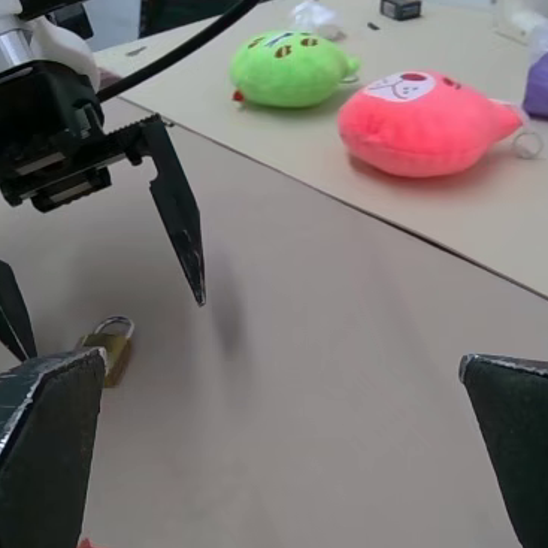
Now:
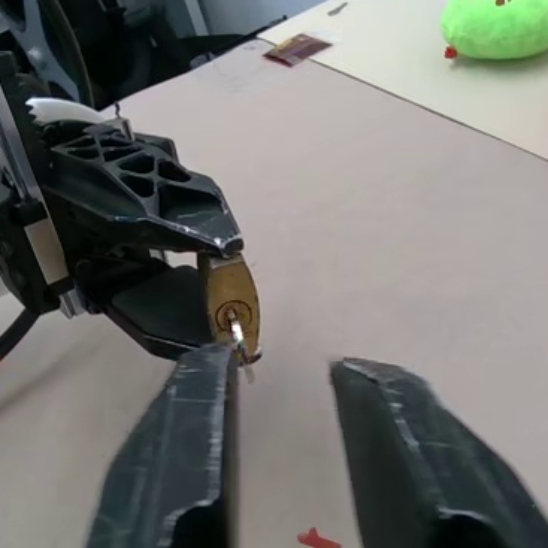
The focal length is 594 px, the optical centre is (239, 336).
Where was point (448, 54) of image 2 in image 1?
[236, 97]
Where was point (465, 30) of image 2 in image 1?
[250, 76]
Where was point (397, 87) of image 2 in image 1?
[190, 122]
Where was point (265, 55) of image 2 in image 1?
hidden
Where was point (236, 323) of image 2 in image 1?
moved
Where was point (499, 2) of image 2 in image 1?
[278, 55]
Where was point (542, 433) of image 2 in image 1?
[316, 425]
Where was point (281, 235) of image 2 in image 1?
[68, 248]
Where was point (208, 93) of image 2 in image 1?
hidden
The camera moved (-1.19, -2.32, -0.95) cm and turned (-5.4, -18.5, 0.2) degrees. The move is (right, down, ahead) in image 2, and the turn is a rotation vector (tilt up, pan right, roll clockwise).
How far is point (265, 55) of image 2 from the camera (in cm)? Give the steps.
Same point in image 1: hidden, so can't triangulate
Depth ≈ 58.6 cm
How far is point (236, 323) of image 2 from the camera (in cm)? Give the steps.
Same point in image 1: it moved, so can't triangulate
Depth ≈ 13.7 cm
